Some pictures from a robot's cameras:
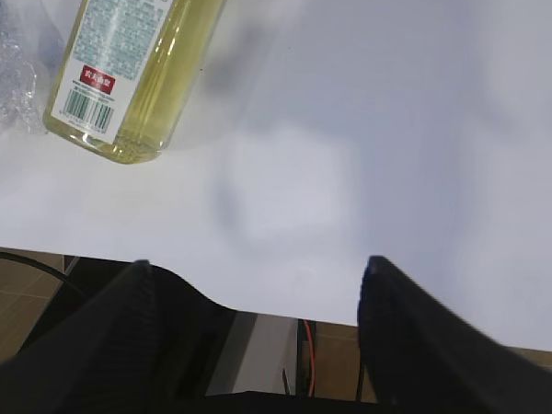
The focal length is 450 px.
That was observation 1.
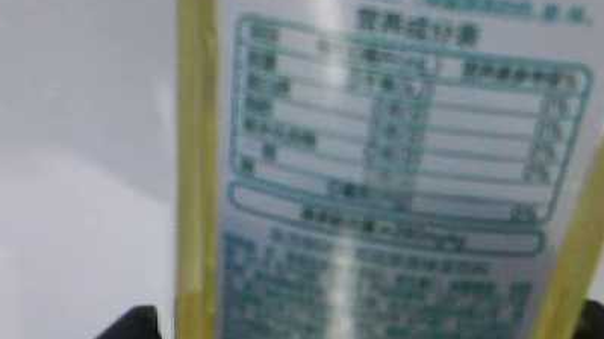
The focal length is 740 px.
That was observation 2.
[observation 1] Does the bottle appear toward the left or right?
Left.
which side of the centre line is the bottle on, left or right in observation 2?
Right.
